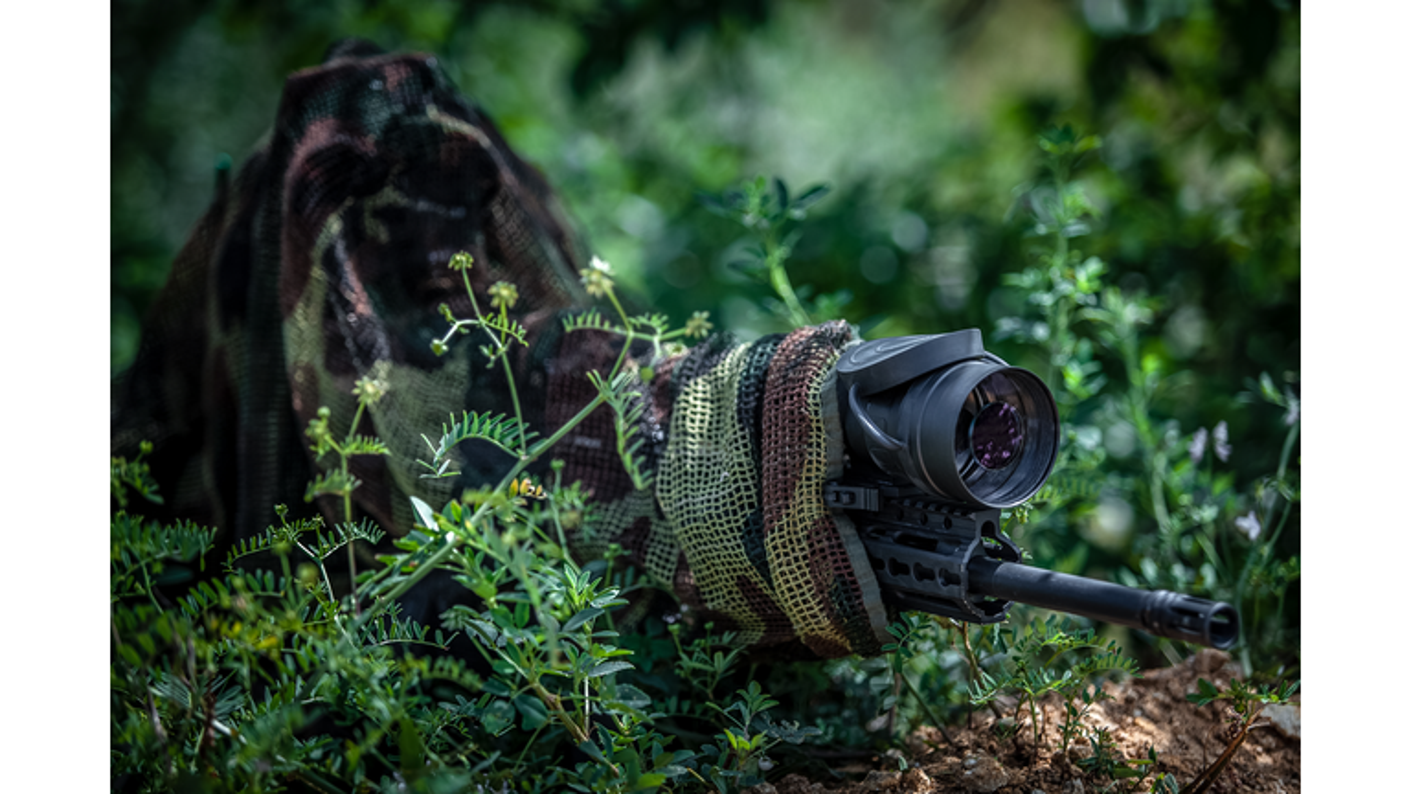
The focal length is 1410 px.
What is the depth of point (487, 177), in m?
1.014
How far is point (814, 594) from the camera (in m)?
0.745
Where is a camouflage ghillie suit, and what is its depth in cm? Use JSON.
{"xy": [372, 307], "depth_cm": 93.2}
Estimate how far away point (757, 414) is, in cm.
77.4
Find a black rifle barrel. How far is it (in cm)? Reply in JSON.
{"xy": [1110, 601], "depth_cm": 65.5}
